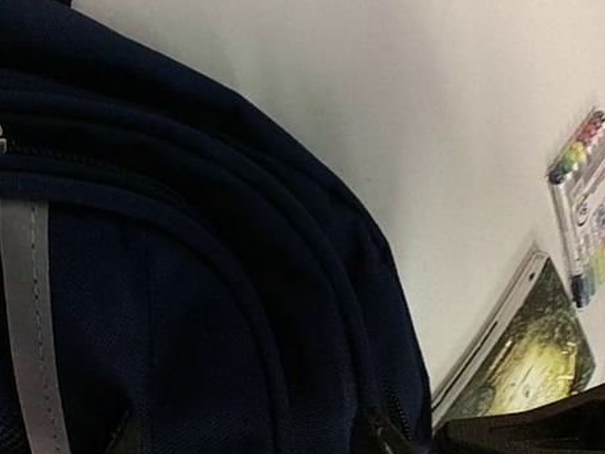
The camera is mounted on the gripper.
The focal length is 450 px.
camera to the point at (314,117) distance pls
Use m. Tell me briefly.
=> 0.201 metres or so.
depth from camera for the point at (284,234)
Use m. Tell me briefly.
=> The camera is 0.121 metres from the point at (284,234).
depth from camera for the point at (355,186)
Use m. Tell me briefly.
=> It's about 0.219 metres away.
From the camera's point of view, which is nearer: the point at (526,245) or the point at (566,409)? Tell me briefly.
=> the point at (566,409)
